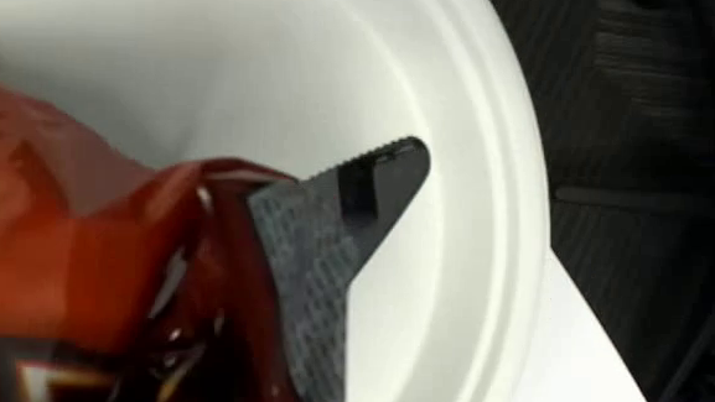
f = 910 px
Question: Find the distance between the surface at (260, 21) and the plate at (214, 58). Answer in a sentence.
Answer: The direct distance between the surface at (260, 21) and the plate at (214, 58) works out to 1.7 centimeters.

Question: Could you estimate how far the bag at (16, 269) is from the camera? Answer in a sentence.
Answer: The distance from the camera to the bag at (16, 269) is 14.1 centimeters.

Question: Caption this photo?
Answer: A gripper finger against a shiny red bag over a round white dish.

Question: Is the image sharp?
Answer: No, it's somewhat blurry.

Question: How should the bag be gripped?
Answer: Pinch it gently but firmly, since the packaging is soft and crinkly.

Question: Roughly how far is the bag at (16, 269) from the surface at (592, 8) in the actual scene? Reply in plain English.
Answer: Straight-line distance, the bag at (16, 269) to the surface at (592, 8): 125.7 centimeters.

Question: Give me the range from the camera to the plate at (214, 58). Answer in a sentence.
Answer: The range from the camera to the plate at (214, 58) is 24.2 centimeters.

